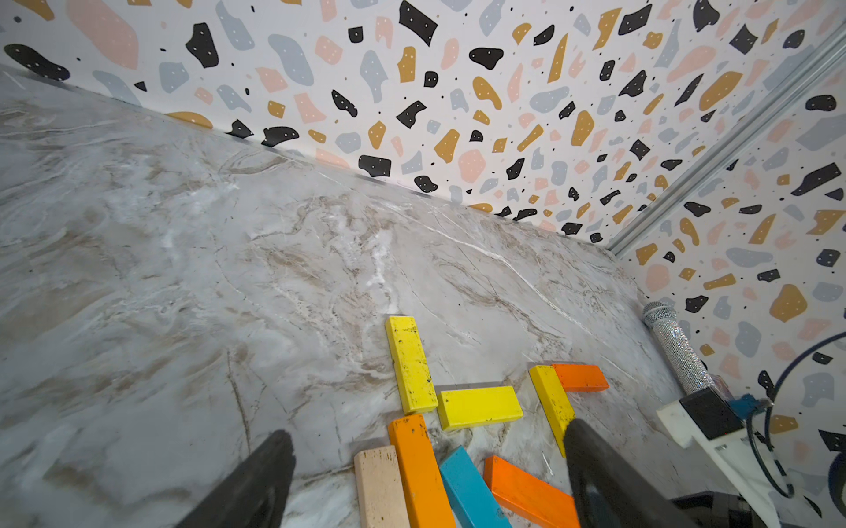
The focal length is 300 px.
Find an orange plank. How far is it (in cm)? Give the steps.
Pixel: (427, 503)
Edges: (402, 480), (439, 469)
Size in pixels = sqrt((439 - 402)**2 + (480 - 469)**2) = 39 px
True size ~ 3.0 cm
Depth = focal length * true size / size in pixels = 300 * 3.0 / 39 = 23.1 cm
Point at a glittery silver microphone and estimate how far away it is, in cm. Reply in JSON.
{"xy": [659, 314], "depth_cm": 53.5}
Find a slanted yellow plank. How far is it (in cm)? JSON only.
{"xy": [559, 411], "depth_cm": 32.1}
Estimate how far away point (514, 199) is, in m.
0.62
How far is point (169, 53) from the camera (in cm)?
35.1
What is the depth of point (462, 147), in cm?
51.4
